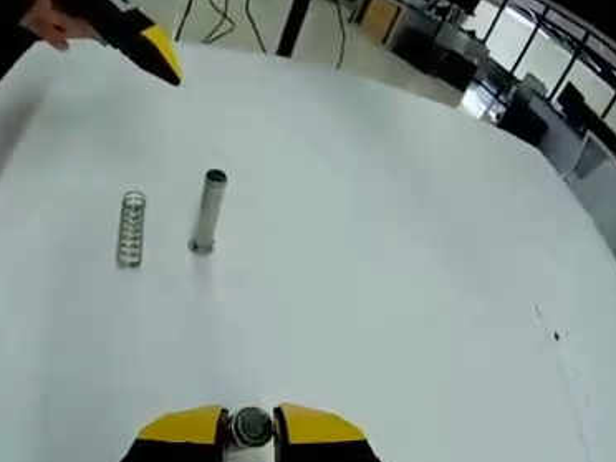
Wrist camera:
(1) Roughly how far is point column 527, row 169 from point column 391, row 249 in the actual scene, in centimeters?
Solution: Looks like 59.0 cm.
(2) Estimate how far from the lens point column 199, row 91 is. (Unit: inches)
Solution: Looks like 13.7 in.
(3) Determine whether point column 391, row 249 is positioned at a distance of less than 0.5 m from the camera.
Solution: Yes.
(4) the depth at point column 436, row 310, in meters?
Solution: Somewhere near 0.255 m.
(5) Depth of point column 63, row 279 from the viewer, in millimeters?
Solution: It's roughly 160 mm from the lens.
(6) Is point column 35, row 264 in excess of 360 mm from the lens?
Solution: No.
